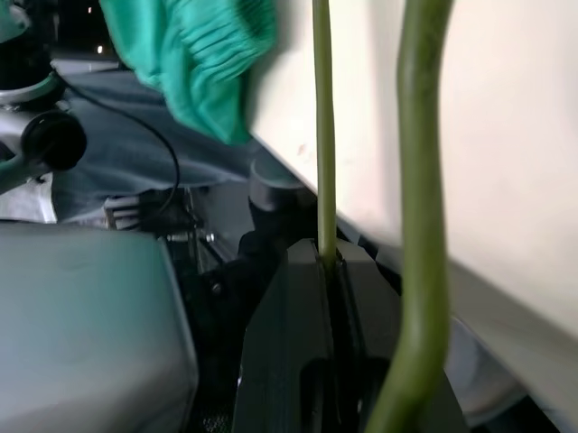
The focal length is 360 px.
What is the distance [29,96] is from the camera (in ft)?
0.947

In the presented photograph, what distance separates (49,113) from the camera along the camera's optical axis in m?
0.297

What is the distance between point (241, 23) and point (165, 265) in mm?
187

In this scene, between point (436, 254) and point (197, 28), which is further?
point (197, 28)

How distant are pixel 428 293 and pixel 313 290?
0.025m

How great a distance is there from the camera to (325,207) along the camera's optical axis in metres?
0.085

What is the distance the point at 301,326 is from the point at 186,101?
0.131 m

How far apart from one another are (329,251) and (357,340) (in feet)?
0.082

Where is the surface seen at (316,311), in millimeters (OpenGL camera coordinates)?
(6, -18, -66)

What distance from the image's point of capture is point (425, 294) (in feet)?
0.164

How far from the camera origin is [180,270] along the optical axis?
271 mm

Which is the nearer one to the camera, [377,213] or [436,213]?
[436,213]

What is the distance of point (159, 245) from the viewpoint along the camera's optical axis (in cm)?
28.2

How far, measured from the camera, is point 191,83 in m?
0.155

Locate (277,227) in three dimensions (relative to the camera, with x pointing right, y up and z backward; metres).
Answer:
(-0.009, -0.012, -0.369)

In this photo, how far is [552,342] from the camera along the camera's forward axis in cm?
7.2
